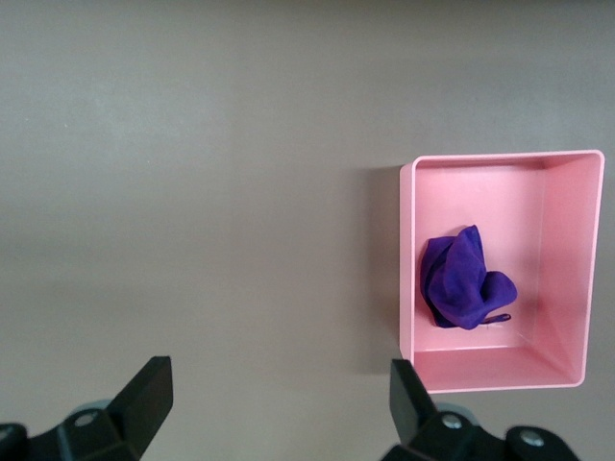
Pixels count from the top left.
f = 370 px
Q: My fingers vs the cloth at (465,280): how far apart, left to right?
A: The left/right gap between the gripper fingers and the cloth at (465,280) measures 22.4 cm right.
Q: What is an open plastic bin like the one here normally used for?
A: Holding and organising small items
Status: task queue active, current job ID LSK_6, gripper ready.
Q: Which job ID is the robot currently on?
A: The current job ID is LSK_6.
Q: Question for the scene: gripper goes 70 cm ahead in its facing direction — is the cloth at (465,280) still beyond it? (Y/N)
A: N
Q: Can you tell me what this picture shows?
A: A crumpled purple cloth lies in a pink rectangular bin on a plain grey surface, with two black gripper fingers at the bottom edge.
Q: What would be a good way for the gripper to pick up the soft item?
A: Pinch a raised fold and lift
